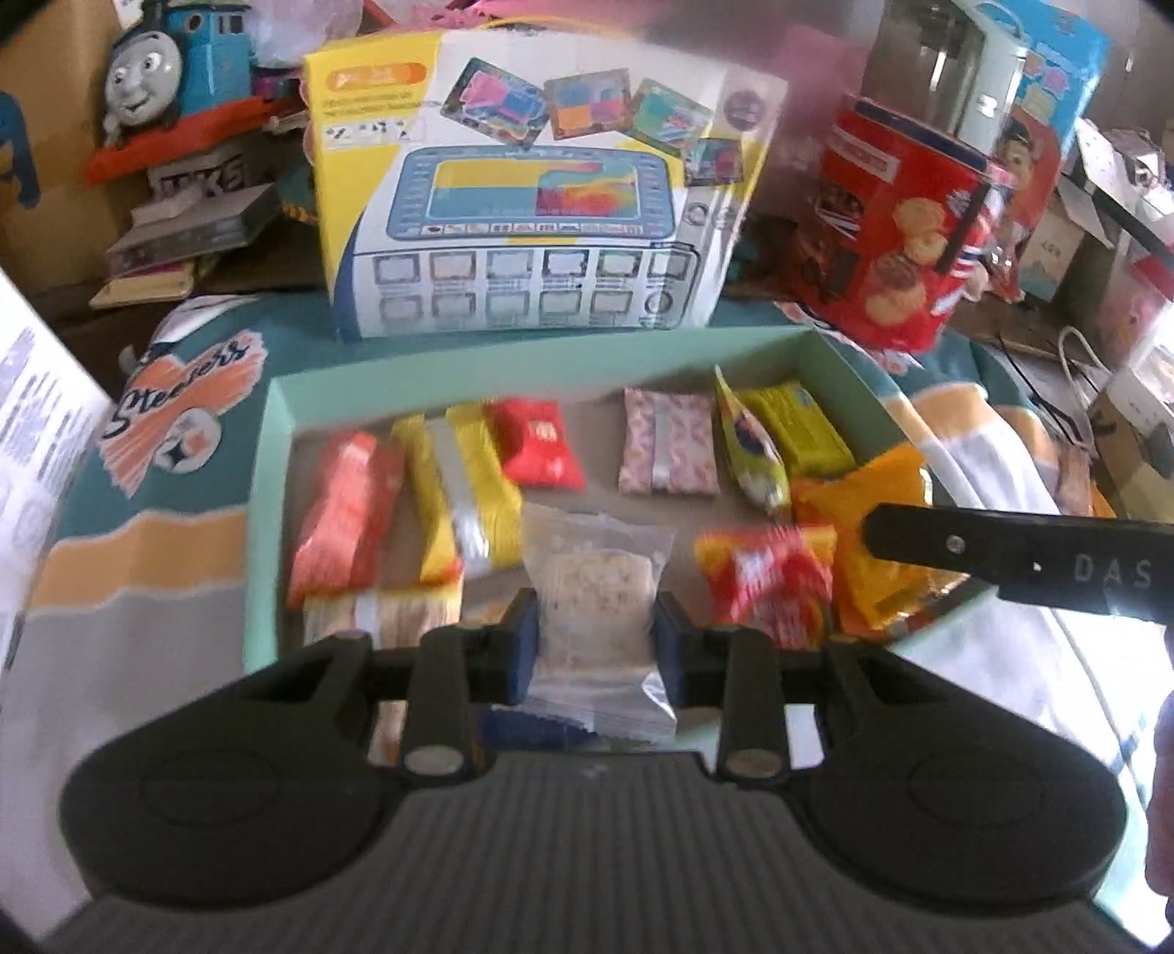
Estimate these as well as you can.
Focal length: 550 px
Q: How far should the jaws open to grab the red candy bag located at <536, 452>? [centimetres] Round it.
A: About 4 centimetres.
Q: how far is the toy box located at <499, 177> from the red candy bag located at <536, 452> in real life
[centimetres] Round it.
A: About 18 centimetres.
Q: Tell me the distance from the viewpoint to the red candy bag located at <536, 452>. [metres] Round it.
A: About 0.31 metres.
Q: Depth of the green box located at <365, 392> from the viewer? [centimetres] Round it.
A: About 30 centimetres.
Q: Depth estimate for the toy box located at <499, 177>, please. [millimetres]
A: About 316 millimetres.
